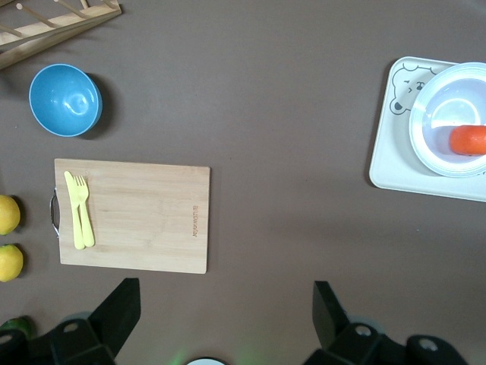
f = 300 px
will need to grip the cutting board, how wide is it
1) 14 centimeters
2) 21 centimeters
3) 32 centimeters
3) 32 centimeters
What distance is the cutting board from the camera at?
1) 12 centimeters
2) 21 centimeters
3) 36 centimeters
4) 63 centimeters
4) 63 centimeters
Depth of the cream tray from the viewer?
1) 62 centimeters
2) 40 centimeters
1) 62 centimeters
